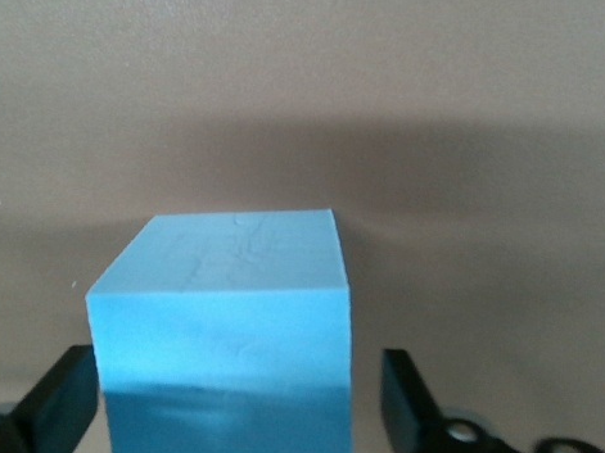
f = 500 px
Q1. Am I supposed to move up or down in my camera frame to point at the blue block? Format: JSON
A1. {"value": "up"}

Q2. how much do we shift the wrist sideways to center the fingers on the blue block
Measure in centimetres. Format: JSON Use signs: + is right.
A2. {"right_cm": -0.2}

